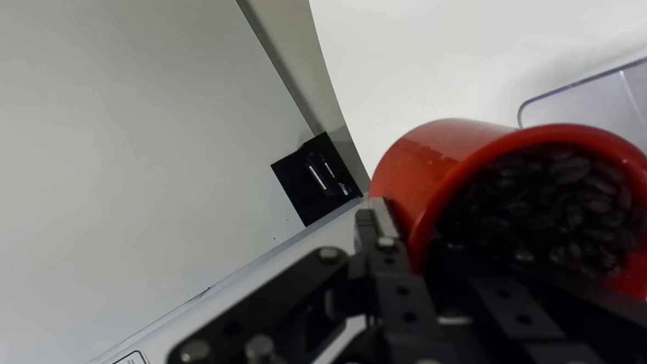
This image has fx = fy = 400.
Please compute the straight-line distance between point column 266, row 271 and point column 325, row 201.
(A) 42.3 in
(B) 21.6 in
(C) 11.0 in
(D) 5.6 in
C
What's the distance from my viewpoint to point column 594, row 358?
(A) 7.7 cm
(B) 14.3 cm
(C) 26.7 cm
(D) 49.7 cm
A
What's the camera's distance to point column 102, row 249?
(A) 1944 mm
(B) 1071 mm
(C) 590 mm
B
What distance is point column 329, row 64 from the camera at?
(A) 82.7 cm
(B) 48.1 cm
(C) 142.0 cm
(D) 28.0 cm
B
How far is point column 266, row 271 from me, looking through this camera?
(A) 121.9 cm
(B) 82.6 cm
A
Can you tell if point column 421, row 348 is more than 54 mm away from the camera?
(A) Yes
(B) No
A
